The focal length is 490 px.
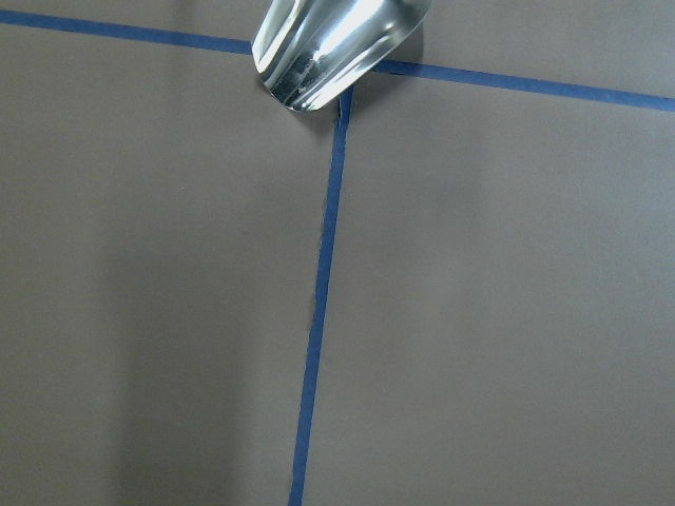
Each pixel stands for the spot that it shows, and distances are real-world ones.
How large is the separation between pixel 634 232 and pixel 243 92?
31.8 centimetres

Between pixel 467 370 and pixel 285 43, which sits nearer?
pixel 285 43

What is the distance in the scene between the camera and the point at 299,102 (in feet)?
1.166

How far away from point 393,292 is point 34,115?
30.0cm

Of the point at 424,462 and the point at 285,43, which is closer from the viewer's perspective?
the point at 285,43

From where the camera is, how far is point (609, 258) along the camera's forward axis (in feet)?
1.230

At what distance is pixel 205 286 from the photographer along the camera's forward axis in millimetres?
367

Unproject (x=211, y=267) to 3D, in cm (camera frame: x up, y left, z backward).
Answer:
(-1.2, 9.6, -36.7)

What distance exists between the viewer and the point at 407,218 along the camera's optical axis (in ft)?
1.217

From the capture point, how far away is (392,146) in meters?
0.371

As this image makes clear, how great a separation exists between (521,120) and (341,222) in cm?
15.9

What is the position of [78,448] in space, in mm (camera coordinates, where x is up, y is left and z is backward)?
(-148, 195, -364)

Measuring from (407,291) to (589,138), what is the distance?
18.3 centimetres

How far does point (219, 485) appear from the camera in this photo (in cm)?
36.7

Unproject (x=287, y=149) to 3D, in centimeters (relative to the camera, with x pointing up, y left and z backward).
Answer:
(7.7, 3.9, -36.8)

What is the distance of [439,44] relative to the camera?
0.371 metres

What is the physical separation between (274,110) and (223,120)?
40mm

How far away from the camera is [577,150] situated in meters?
0.374

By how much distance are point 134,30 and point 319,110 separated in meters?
0.151

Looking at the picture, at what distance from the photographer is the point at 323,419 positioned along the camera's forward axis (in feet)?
1.211
